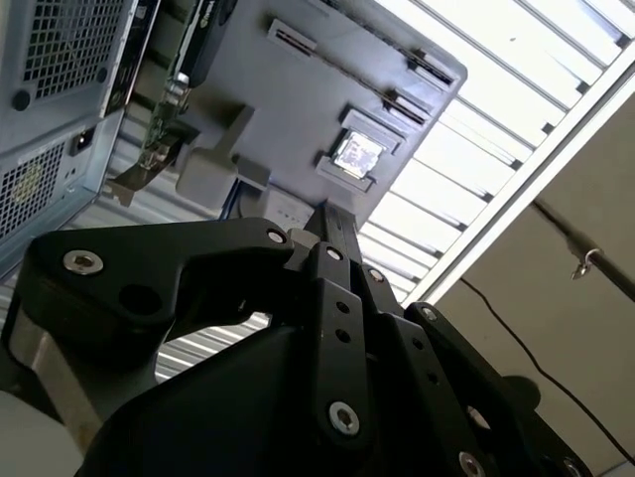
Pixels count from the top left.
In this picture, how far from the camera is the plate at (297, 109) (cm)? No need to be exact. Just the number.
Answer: 34
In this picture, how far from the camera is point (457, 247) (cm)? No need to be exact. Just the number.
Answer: 42
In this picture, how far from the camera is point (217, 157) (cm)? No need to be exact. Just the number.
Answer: 23
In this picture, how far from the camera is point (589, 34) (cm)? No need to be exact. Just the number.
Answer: 31
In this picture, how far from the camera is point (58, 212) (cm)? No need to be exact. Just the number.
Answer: 33
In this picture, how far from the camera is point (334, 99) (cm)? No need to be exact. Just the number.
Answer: 33
